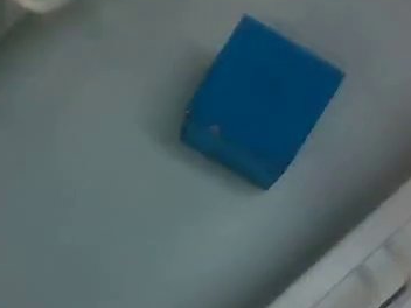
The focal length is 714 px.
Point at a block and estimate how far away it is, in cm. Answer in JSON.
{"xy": [263, 99], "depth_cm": 30.5}
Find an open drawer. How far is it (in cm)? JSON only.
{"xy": [115, 304], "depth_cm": 34.1}
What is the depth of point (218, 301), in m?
0.343
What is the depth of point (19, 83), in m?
0.349
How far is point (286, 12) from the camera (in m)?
0.376
